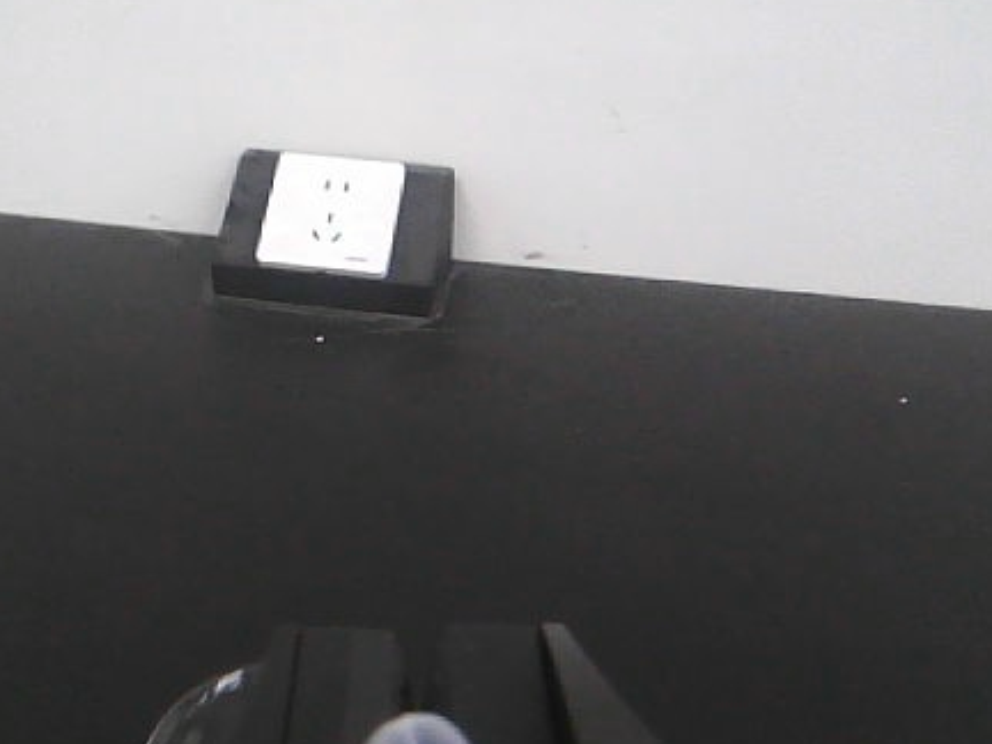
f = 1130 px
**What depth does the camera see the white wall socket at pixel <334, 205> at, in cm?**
Depth: 72.6 cm.

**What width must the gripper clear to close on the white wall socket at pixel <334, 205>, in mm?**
The white wall socket at pixel <334, 205>: about 85 mm.

